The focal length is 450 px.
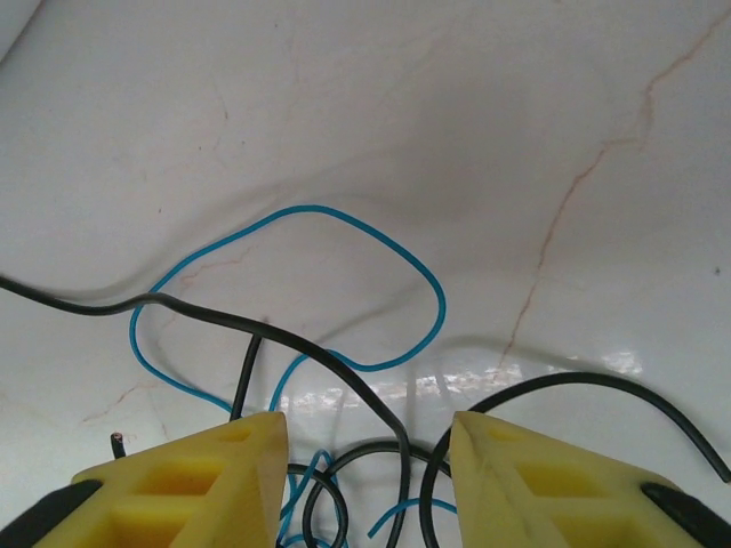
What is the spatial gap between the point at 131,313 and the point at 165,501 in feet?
0.36

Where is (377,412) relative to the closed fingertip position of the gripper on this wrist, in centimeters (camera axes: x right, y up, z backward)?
(0.3, -1.1, -5.0)

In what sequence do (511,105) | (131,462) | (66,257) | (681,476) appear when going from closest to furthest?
(131,462), (511,105), (681,476), (66,257)

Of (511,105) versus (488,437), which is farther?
(511,105)

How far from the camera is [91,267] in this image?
0.503 feet

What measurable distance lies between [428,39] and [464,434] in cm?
9.3

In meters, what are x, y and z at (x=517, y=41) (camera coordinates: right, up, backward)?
(0.037, 0.056, -0.107)

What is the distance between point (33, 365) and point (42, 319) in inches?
0.90

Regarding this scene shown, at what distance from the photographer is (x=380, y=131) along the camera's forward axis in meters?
0.12

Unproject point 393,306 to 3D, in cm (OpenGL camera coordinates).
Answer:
(0.9, -1.0, -13.5)

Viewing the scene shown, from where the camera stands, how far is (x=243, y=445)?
0.07 m

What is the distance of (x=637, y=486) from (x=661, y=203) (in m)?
0.08

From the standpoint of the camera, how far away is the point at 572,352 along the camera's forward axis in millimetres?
128

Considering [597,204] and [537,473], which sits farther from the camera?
[597,204]

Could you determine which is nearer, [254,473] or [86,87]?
[254,473]

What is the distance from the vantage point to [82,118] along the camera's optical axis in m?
0.14

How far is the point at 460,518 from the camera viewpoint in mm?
86

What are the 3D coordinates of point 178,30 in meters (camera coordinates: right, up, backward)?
(-0.051, 0.067, -0.123)

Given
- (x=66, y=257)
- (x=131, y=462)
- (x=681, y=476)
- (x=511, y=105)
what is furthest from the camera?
(x=66, y=257)

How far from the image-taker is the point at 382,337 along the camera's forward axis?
13.8 cm

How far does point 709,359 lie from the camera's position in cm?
12.0

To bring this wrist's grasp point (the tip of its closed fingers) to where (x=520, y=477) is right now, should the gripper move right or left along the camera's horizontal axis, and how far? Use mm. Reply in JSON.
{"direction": "right", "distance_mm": 23}

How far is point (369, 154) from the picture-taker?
123 mm

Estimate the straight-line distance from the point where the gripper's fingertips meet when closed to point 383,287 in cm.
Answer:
5.0

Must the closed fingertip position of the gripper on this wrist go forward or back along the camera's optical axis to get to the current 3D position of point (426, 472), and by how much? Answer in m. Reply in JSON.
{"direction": "forward", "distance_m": 0.043}

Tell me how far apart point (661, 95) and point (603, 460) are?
8.6 cm

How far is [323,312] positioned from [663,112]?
10.3 cm
